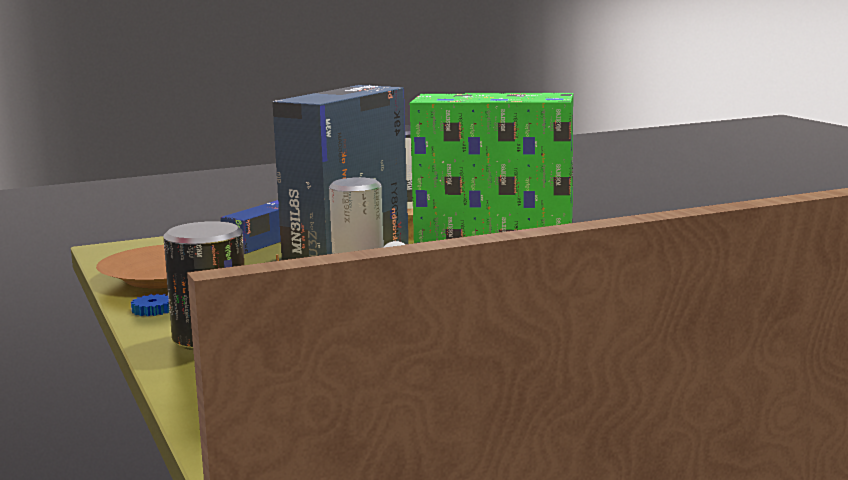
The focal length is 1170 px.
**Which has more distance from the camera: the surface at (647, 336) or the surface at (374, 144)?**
the surface at (374, 144)

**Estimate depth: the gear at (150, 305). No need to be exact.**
about 48 inches

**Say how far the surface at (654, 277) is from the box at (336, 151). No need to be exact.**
about 23 inches

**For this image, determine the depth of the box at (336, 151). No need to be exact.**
about 51 inches

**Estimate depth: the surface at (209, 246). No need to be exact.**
about 42 inches

